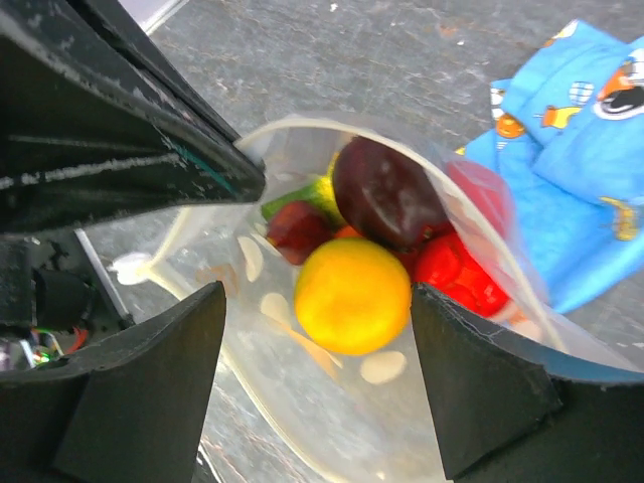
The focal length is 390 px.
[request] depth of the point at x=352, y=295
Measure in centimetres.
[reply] Around 23.8 cm.
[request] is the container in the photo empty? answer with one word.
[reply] no
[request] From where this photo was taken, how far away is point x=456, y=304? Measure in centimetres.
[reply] Point x=456, y=304 sits about 11.8 cm away.
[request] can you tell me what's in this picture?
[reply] a gripper is held over a pale, see-through container of colorful fruit- and vegetable-like items, with a blue patterned cloth lying beside it on a gray surface.
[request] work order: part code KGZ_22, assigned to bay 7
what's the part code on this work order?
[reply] KGZ_22
